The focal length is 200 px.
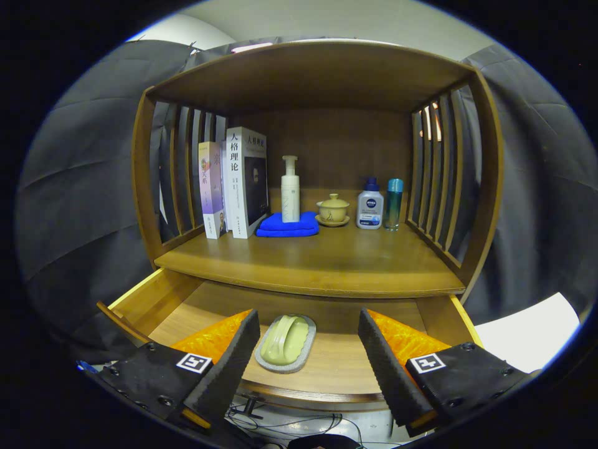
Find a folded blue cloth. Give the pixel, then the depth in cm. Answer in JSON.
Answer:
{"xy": [287, 227], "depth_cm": 42.9}

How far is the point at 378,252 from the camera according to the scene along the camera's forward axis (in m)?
0.336

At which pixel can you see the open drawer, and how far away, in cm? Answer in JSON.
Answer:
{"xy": [172, 306], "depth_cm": 31.6}

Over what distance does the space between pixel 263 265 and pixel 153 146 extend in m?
0.902

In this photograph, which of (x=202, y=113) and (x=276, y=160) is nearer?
(x=202, y=113)

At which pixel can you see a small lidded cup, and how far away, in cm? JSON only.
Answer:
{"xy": [333, 209], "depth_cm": 46.3}

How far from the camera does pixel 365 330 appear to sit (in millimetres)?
115

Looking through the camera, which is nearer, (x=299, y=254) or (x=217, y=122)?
(x=299, y=254)

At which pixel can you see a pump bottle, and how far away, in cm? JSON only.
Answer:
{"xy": [290, 190], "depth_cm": 46.8}

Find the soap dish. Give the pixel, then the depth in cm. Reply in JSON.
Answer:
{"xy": [286, 343], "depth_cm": 23.7}

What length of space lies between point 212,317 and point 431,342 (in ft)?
1.167

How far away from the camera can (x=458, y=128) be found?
214 millimetres

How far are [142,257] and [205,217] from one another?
631 millimetres

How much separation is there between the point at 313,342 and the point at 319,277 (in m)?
0.123

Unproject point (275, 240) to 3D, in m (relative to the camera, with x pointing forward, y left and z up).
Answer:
(0.413, 0.048, -0.037)

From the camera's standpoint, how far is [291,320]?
0.887 ft

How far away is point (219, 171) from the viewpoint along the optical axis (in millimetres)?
410

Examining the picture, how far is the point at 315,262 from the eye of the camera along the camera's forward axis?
1.029 feet

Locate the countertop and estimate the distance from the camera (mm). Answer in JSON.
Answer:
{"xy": [334, 262], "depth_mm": 311}

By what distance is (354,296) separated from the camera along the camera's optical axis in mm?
235

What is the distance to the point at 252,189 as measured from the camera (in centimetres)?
44.7

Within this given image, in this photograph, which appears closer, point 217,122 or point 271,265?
point 271,265

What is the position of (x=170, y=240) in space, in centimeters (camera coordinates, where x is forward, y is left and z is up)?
(36.6, 27.0, -3.4)
